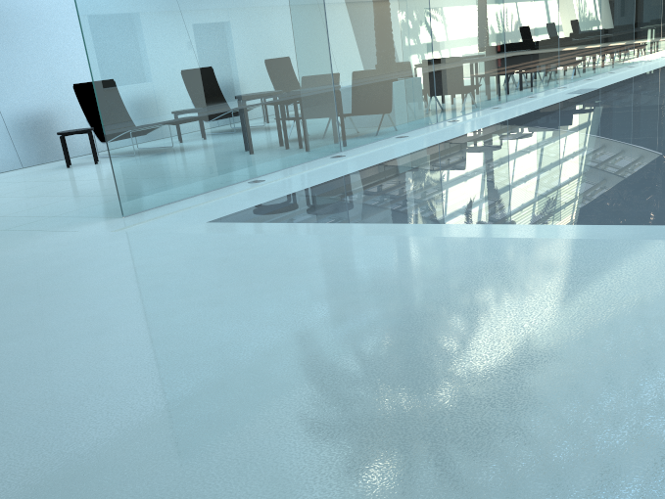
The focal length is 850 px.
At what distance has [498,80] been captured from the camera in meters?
15.9

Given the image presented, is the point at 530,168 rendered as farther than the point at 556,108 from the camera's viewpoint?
No

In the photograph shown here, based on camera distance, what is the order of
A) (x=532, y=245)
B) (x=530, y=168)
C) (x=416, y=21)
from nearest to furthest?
(x=532, y=245) → (x=530, y=168) → (x=416, y=21)

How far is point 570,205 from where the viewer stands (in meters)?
6.77

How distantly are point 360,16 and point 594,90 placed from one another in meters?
6.95

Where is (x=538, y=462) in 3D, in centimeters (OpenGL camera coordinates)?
(65, -66, -262)

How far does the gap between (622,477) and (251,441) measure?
1.31m

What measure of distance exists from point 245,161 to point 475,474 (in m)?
7.72

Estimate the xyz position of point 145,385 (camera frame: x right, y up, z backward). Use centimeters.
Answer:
(-83, -59, -378)

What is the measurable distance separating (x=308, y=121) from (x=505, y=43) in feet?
21.0

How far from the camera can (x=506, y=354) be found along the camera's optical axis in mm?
3615

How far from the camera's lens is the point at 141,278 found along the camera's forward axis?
587 centimetres

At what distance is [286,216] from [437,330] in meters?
3.88

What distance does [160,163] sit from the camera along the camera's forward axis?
8.90 meters

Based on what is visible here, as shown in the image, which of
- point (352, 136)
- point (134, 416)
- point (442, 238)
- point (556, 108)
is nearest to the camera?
point (134, 416)

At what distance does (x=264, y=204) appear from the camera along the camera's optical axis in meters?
8.54

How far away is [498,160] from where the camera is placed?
9.58 meters

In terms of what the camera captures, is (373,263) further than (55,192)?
No

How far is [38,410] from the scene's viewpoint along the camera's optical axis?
3629 mm

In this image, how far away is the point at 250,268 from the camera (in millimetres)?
5770

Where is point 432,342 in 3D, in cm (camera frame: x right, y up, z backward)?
(45, -42, -388)

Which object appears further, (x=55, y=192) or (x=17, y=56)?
(x=17, y=56)

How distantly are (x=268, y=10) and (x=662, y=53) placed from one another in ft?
60.6
